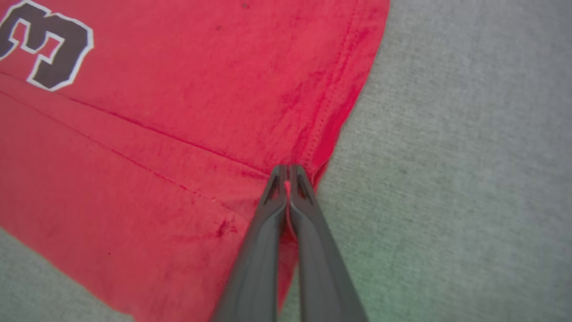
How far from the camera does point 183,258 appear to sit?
0.094 meters

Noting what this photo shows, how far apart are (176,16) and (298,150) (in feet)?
0.332

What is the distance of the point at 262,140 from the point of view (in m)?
0.104

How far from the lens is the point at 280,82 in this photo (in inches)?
4.28

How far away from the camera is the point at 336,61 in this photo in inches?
4.32

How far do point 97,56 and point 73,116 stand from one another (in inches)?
1.40

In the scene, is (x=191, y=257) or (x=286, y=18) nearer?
(x=191, y=257)

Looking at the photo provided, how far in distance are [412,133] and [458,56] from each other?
52mm

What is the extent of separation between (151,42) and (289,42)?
0.245 ft

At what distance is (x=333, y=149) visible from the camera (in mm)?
101

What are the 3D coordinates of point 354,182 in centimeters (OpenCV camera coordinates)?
(3.2, 1.1, 9.9)

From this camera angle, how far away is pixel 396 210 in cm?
9.7

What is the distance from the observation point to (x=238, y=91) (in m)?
0.109

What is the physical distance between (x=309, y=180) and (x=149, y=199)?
7.4 cm

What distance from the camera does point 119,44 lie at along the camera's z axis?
0.383 ft

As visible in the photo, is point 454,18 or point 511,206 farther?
point 454,18

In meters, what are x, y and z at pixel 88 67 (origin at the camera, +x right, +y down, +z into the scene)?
(-0.107, -0.049, 0.115)

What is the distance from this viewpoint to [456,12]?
0.389 ft

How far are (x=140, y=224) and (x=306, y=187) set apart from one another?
0.078 m

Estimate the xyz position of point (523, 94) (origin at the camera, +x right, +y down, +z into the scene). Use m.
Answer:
(0.123, -0.032, 0.106)

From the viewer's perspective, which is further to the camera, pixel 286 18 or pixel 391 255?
pixel 286 18
